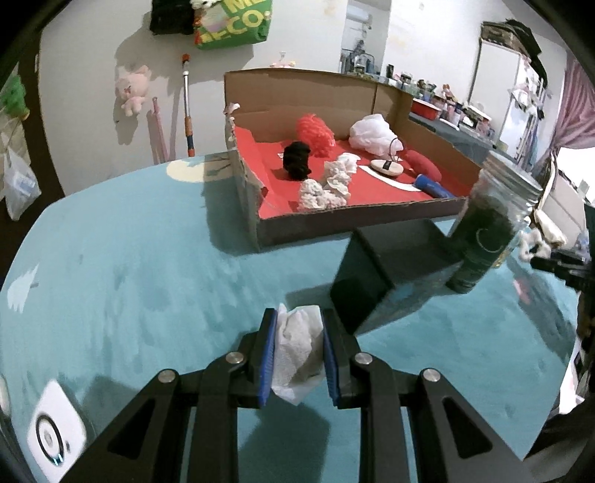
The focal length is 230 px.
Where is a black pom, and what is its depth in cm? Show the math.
Position in the image: (296, 160)
Opposite edges: (282, 161), (308, 160)
Size in the image = sqrt((308 - 282)^2 + (161 - 160)^2) = 26 px
True size: about 3.1 cm
Depth = focal length * true size / size in the image = 230 * 3.1 / 26 = 27.4 cm
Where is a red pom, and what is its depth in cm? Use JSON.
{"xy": [314, 134], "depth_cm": 29.9}
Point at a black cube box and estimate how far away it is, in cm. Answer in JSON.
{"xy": [386, 271], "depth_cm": 10.3}
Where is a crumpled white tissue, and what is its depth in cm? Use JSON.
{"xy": [297, 345], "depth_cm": 10.4}
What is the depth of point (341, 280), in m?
0.143
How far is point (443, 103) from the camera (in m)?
0.875
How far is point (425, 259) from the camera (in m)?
0.111
